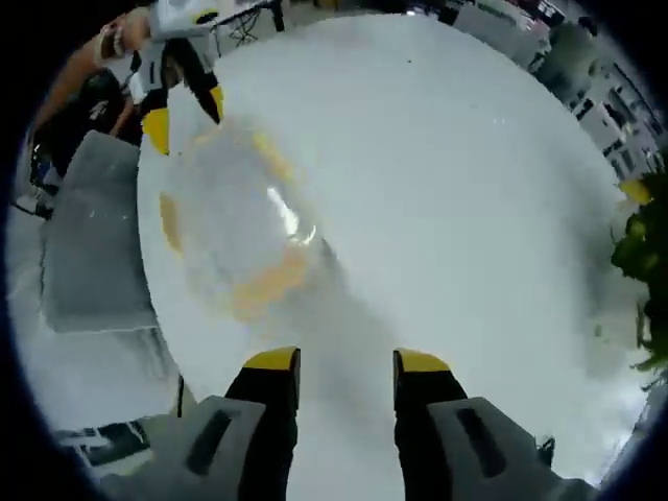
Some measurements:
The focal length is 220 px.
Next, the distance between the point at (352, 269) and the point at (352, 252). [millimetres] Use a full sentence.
As the crow flies, the point at (352, 269) to the point at (352, 252) is 17 mm.
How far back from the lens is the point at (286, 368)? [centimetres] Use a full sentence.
Looking through the camera, the point at (286, 368) is about 8.5 cm away.
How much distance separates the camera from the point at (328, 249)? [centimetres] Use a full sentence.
The point at (328, 249) sits 21.3 cm from the camera.
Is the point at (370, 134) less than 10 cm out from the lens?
No.
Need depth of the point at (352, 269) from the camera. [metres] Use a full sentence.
In camera coordinates, the point at (352, 269) has a depth of 0.207 m.
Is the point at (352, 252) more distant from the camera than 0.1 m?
Yes.
